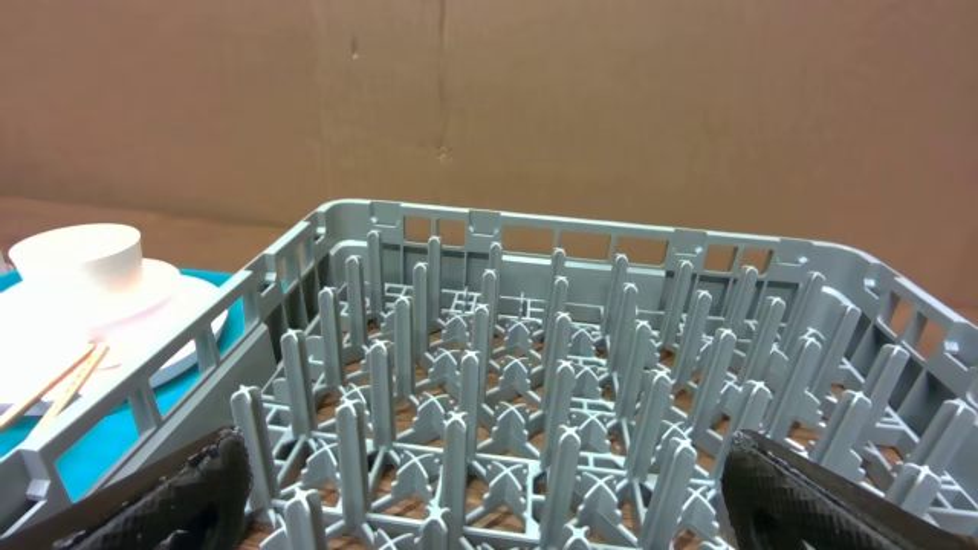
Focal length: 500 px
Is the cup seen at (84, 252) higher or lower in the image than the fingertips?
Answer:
higher
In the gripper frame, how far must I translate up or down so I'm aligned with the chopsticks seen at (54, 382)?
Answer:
5.0 inches down
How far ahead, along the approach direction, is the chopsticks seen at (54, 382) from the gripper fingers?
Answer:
7.5 inches
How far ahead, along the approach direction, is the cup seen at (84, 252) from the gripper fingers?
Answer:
10.1 inches
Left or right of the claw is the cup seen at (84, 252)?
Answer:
left
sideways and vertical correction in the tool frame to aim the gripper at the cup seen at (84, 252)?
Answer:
11.5 inches to the left, 2.5 inches down
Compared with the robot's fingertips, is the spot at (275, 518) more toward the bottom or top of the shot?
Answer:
bottom
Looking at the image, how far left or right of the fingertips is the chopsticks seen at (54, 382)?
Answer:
11.2 inches to the left
